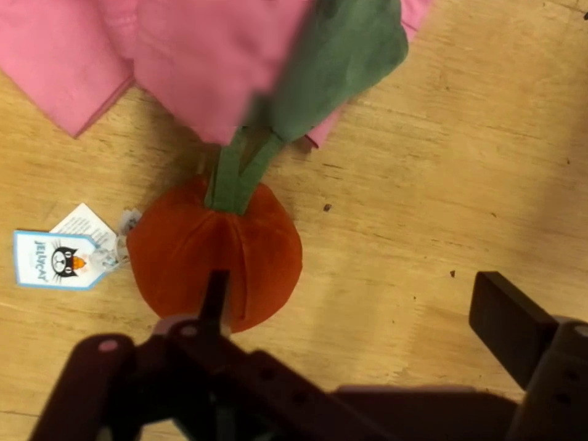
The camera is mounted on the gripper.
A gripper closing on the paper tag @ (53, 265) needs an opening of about 0.042 m.
